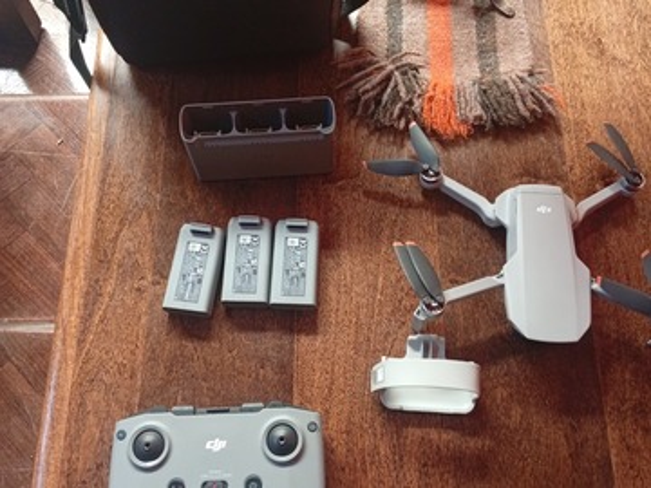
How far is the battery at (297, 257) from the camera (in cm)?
45.0
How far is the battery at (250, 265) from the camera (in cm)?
45.1
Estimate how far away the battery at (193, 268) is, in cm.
44.8
